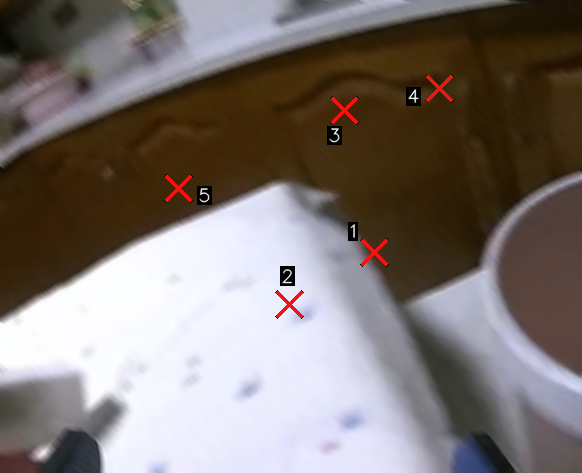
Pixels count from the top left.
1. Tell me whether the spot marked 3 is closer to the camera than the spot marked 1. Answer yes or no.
Yes.
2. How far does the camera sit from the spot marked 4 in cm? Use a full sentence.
The spot marked 4 is at a depth of 72.2 centimeters.
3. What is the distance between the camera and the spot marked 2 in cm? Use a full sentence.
In camera coordinates, the spot marked 2 has a depth of 34.9 centimeters.
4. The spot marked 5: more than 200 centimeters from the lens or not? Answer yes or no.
No.
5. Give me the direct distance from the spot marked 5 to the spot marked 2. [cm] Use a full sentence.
The vector from the spot marked 5 to the spot marked 2 has a length of 88.0 centimeters.
